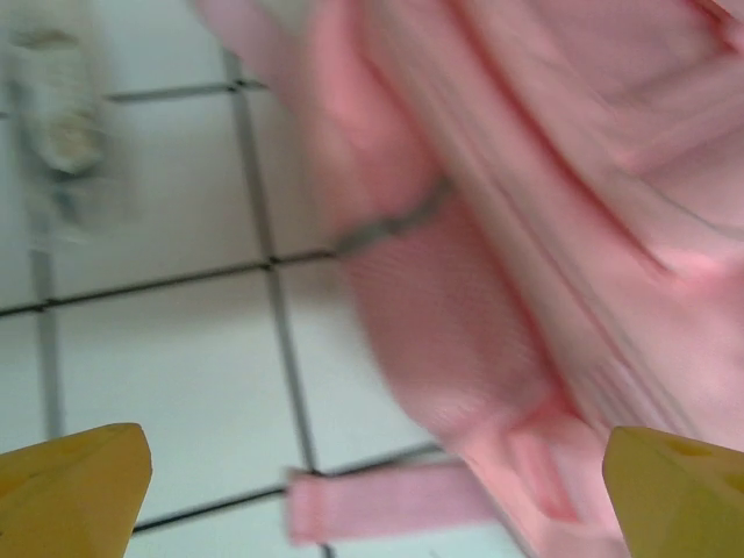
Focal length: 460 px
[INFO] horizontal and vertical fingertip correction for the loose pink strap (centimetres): 0.9 to the right / 10.1 down
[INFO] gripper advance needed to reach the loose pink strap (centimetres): 6.7
